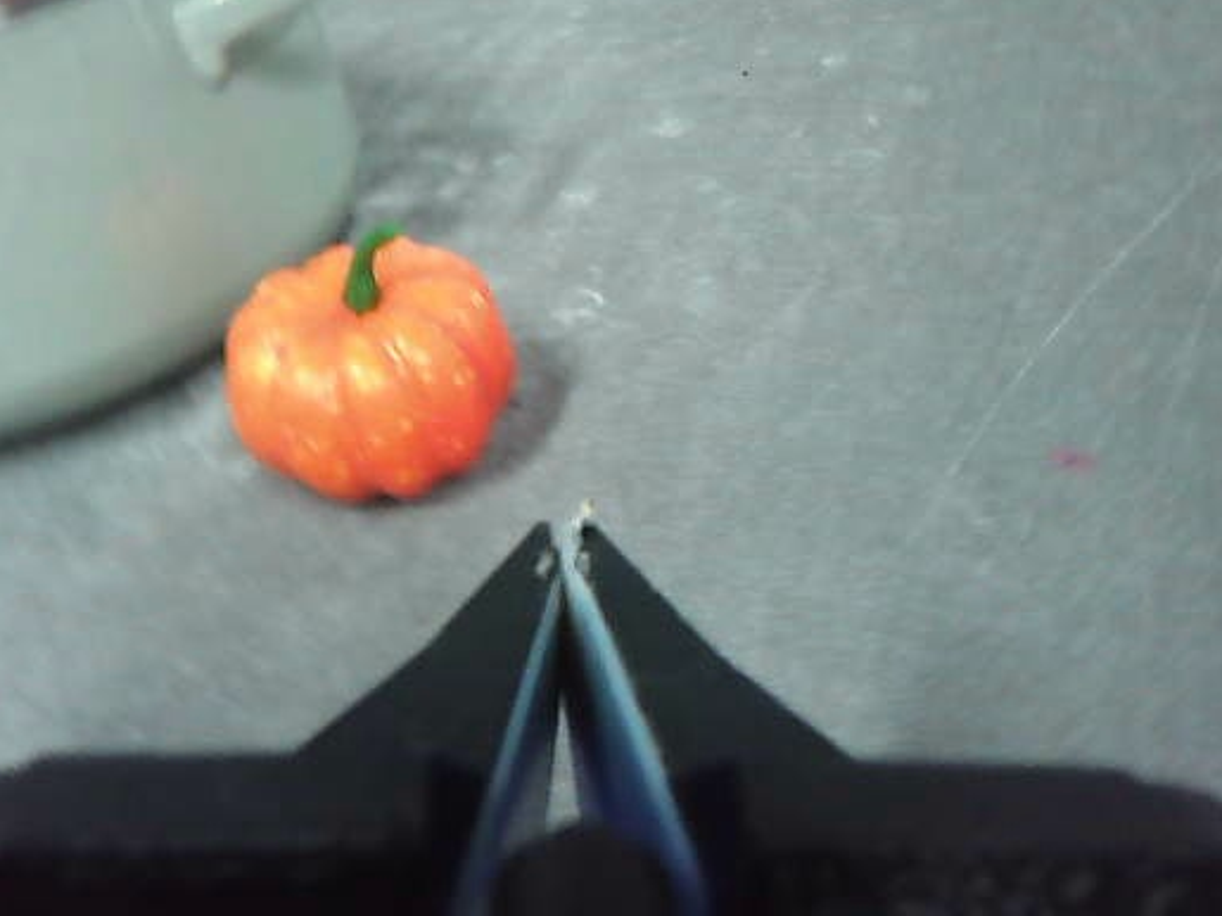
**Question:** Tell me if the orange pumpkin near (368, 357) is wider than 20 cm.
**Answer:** No.

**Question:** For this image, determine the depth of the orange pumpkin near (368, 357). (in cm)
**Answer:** Roughly 28.5 cm.

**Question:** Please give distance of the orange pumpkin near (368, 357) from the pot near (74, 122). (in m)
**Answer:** Roughly 0.110 m.

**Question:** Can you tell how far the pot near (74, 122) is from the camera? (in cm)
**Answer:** Roughly 30.3 cm.

